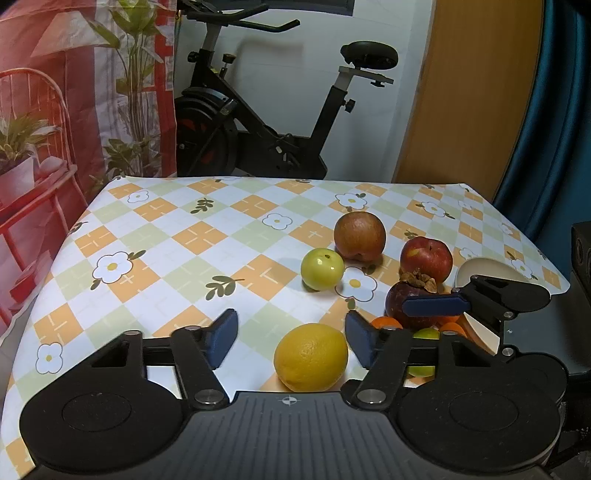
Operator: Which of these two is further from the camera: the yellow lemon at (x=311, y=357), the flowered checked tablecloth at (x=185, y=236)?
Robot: The flowered checked tablecloth
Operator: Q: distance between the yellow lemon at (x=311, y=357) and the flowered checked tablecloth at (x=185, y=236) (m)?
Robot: 0.239 metres
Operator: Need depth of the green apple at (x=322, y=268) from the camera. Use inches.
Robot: 10.9 inches
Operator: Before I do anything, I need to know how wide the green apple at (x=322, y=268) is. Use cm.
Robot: 4.6 centimetres
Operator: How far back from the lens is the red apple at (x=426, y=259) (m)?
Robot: 0.283 metres
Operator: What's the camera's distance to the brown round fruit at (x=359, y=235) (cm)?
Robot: 31.0 centimetres
